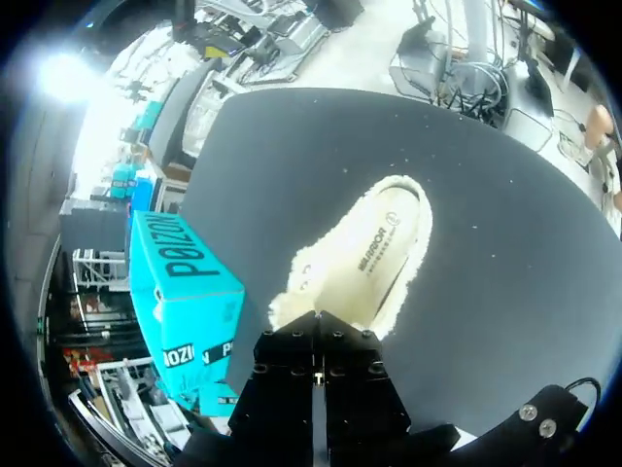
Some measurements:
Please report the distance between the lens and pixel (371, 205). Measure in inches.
It's about 7.6in away.
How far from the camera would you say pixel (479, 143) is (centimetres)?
The camera is 16.6cm from pixel (479, 143).
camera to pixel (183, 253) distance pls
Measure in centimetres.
Pixel (183, 253) sits about 33.9cm away.
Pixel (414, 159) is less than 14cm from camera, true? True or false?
false
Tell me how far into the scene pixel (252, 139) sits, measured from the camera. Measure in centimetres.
That's 36.3cm.
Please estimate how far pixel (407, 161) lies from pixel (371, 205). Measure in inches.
I get 3.3in.
